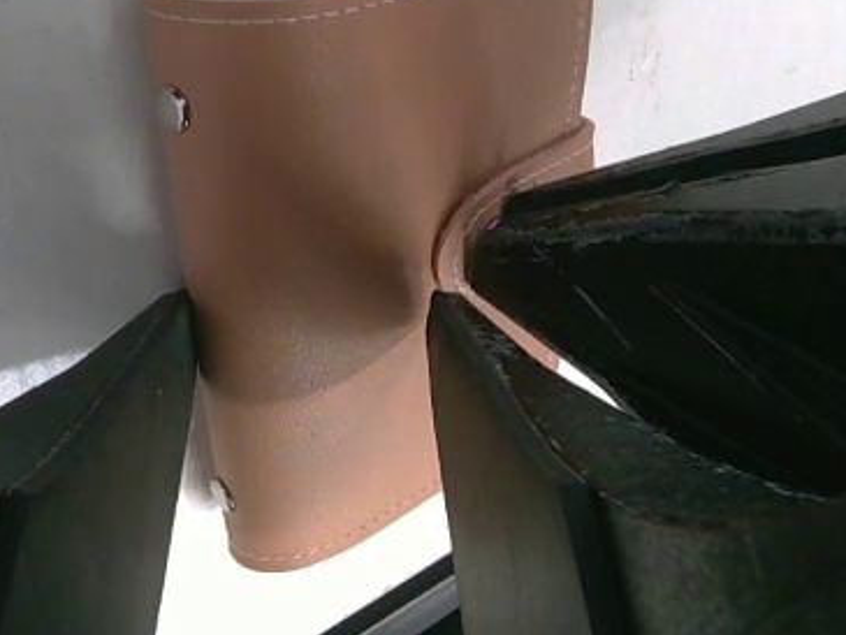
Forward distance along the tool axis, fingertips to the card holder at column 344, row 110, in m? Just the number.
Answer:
0.01
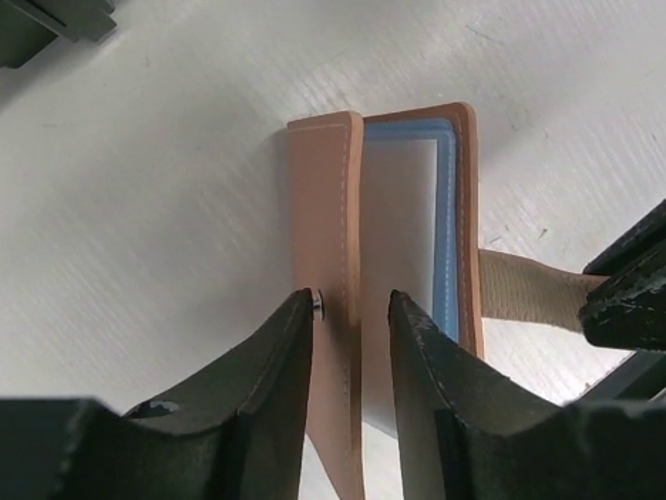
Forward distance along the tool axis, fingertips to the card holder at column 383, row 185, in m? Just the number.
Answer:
0.03
